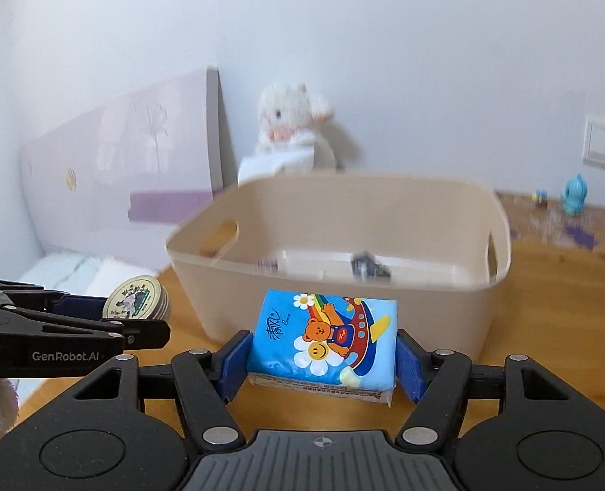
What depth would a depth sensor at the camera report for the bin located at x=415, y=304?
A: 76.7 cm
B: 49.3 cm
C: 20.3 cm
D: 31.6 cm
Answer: C
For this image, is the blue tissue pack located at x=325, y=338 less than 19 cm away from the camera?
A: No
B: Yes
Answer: B
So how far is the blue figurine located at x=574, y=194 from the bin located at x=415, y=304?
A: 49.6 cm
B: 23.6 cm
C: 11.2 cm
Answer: A
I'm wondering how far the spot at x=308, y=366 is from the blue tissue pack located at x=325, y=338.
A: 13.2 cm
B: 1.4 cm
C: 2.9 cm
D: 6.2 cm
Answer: B
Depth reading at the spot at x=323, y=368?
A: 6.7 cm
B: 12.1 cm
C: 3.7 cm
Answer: B
